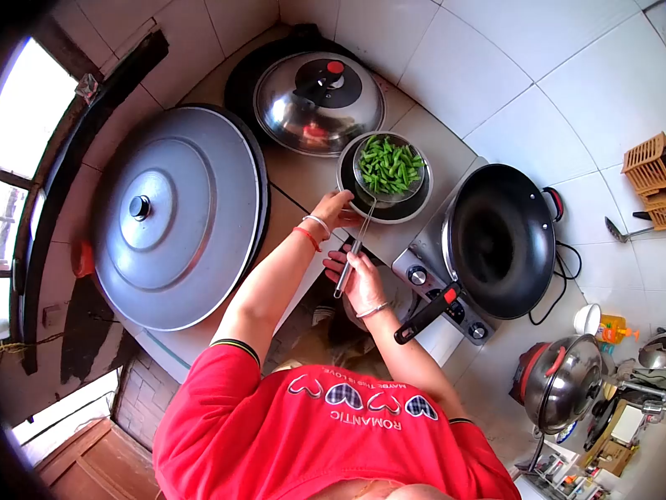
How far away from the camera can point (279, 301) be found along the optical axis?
16.28 inches

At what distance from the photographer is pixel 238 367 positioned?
0.263 meters

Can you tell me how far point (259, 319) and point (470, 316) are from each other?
0.474 m

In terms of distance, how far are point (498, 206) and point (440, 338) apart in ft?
1.407

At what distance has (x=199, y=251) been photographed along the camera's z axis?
1.563 feet

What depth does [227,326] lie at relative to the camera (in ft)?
1.056

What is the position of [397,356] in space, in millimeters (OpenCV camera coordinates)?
(111, 188, 413)

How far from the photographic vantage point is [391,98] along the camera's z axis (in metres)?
0.627

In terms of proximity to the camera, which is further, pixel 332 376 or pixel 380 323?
pixel 380 323

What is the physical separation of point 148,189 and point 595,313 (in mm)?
1540

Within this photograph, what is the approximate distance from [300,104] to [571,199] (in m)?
0.741

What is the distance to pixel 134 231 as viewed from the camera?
436 millimetres

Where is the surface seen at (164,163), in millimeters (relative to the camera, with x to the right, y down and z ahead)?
(-384, -190, 460)

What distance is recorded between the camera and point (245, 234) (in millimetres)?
489

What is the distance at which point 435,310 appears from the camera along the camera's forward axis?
40.8 centimetres

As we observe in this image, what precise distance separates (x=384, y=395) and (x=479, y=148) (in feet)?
2.201

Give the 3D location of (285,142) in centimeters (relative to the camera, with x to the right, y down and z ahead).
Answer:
(-12.4, -26.6, 59.2)

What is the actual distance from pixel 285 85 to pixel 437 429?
0.716 metres

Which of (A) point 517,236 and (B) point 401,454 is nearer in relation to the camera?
(B) point 401,454

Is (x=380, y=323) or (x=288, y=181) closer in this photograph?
(x=380, y=323)

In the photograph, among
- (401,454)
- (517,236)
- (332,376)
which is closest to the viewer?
(401,454)

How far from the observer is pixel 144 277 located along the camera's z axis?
0.465 meters

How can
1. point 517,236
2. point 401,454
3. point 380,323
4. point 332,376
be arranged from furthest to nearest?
point 517,236
point 380,323
point 332,376
point 401,454
